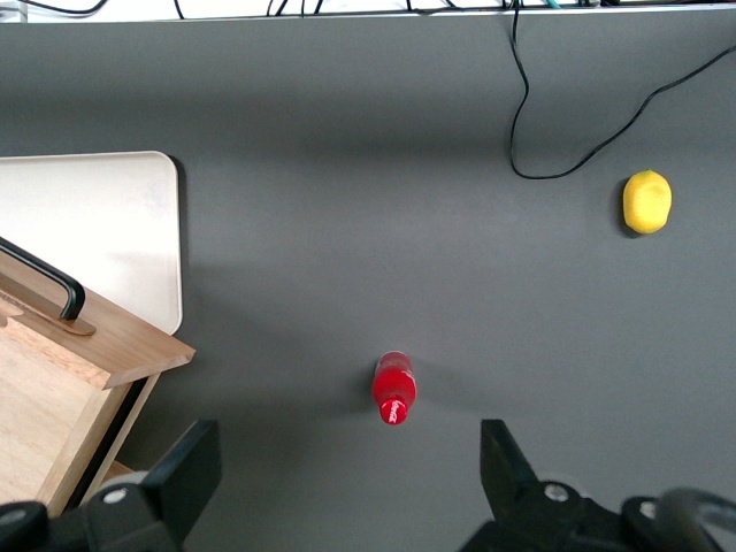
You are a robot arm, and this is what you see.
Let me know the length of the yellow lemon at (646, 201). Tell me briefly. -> My estimate is 8.3 cm.
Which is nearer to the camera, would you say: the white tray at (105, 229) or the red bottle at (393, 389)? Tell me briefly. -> The nearer one is the red bottle.
